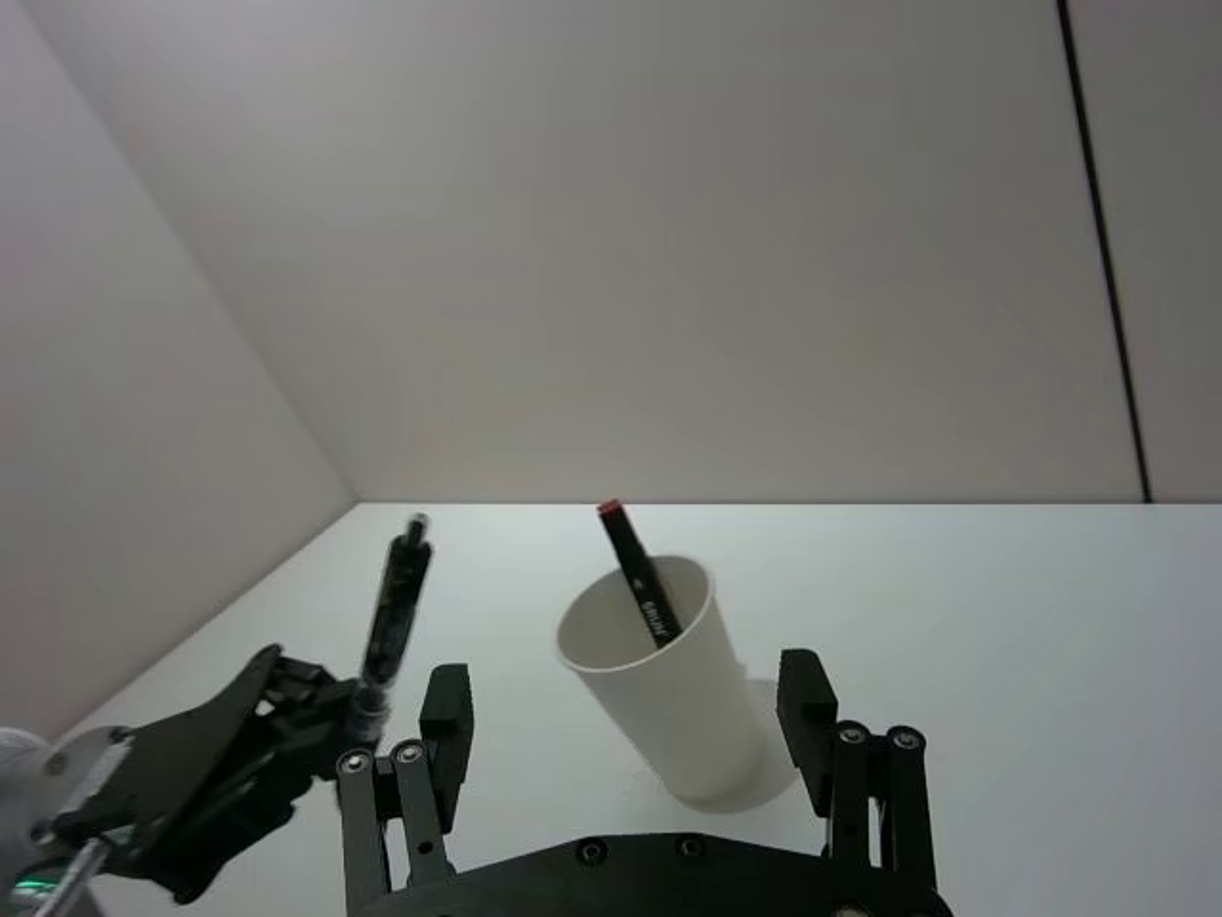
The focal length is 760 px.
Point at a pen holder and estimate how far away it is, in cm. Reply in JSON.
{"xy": [676, 698], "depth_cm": 36.0}
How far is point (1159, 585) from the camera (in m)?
0.404
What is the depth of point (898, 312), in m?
0.473
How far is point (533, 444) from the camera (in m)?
0.782
